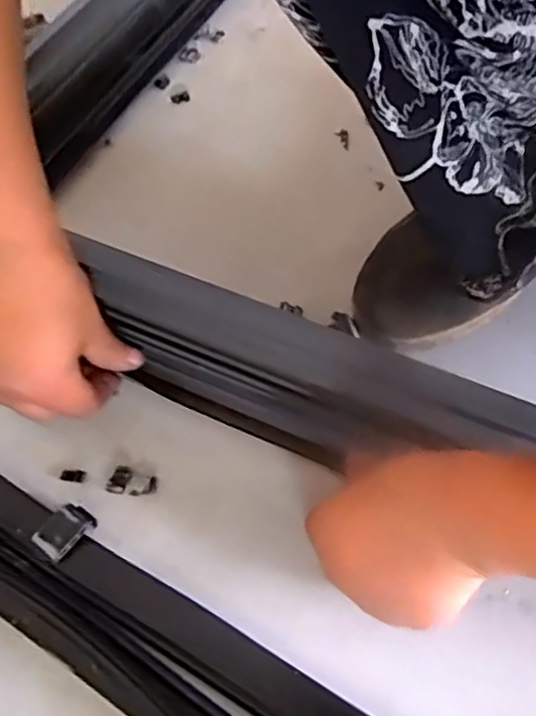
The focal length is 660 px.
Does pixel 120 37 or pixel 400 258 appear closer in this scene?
pixel 400 258

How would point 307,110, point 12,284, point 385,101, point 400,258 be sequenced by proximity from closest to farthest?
1. point 385,101
2. point 12,284
3. point 400,258
4. point 307,110

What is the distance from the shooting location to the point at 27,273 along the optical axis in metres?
0.365

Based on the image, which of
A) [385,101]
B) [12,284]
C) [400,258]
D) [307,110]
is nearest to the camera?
[385,101]

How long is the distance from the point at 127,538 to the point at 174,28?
478 millimetres

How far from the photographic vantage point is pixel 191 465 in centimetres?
43.0

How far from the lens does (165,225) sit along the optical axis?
0.545m

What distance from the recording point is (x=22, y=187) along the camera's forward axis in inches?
13.69

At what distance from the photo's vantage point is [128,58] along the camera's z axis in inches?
24.07

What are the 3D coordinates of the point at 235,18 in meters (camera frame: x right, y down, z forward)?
(-0.029, -0.339, 0.667)

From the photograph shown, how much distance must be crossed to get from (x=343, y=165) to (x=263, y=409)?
9.39 inches

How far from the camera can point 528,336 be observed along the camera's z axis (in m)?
0.445

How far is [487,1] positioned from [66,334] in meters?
0.288

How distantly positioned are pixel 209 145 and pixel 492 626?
444 millimetres

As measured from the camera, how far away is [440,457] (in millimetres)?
292

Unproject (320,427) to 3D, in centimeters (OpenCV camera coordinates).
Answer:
(3.5, 4.3, 41.8)

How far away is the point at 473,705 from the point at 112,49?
0.572 metres

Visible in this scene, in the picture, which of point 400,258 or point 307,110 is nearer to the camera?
point 400,258

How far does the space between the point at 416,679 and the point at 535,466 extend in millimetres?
156

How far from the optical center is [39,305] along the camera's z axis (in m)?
0.374

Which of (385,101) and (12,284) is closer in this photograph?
(385,101)

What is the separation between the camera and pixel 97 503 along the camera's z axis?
1.411 feet

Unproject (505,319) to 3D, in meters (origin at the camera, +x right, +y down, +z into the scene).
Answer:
(0.169, -0.027, 0.452)
